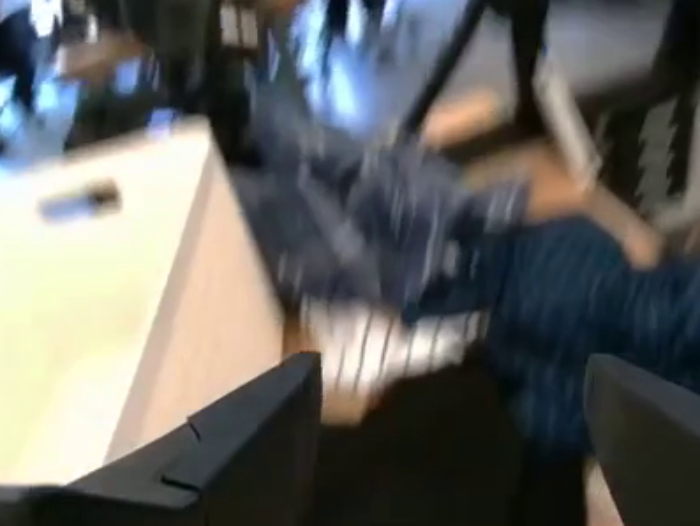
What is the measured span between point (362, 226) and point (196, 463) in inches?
20.45

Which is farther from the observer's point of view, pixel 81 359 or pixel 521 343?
pixel 81 359

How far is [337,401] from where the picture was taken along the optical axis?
0.51m

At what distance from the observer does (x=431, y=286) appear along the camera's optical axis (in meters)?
0.56

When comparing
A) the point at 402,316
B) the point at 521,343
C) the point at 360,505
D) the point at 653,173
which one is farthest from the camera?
the point at 653,173

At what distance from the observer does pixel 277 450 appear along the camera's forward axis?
7.9cm

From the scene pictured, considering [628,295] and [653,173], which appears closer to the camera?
[628,295]

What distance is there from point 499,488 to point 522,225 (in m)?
0.28

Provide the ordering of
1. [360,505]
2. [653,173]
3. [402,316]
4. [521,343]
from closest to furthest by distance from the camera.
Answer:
[360,505] < [521,343] < [402,316] < [653,173]

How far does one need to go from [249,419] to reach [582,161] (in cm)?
65.7

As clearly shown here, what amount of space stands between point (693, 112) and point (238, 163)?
1.981ft

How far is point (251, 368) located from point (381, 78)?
2.84 m

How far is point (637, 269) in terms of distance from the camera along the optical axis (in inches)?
15.30

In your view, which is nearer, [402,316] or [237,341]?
[237,341]

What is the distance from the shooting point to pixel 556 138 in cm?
70.2

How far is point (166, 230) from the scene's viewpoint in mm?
557

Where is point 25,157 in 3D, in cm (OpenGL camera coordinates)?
(-195.0, 63.1, -365.4)

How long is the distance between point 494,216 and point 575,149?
157 mm

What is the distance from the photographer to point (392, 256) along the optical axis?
58.2 centimetres

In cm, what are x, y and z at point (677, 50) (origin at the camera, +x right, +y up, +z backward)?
(43.4, 28.2, -72.2)

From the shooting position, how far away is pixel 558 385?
38.3 cm

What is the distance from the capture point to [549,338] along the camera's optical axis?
1.293 feet

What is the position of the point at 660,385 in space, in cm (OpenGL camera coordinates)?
(4.8, -1.9, -8.4)
